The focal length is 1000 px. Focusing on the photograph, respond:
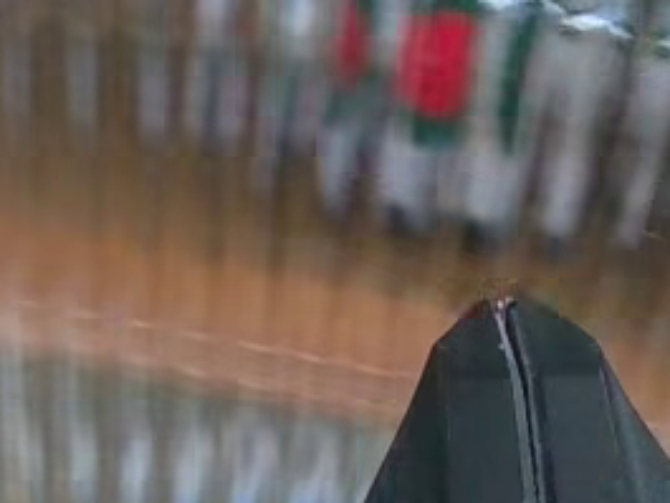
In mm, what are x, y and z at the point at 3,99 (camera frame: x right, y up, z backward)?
(-49, 23, -155)

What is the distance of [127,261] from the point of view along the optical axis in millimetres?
164

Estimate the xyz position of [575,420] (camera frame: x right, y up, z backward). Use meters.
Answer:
(0.020, -0.014, -0.080)

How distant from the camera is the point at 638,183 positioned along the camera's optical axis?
0.463 ft

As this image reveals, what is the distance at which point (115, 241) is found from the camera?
163 mm

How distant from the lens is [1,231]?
0.543ft

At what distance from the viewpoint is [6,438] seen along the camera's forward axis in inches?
7.21

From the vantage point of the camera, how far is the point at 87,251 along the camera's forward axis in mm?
164

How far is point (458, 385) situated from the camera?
0.09 metres

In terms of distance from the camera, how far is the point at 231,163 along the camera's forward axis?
16.4 centimetres

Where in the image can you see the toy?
(433, 56)
